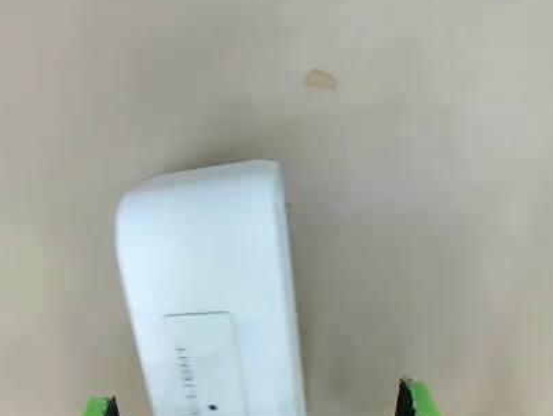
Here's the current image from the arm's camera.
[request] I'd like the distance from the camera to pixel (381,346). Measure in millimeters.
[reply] Roughly 218 mm.
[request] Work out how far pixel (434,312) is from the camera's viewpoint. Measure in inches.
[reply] About 8.5 in from the camera.
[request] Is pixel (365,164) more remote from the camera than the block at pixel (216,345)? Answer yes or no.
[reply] Yes
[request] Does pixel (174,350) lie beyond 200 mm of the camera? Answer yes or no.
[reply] No
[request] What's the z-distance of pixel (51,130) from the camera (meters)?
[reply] Roughly 0.196 m from the viewpoint.
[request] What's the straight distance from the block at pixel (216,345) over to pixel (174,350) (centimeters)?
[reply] Best guess: 1.3 cm.
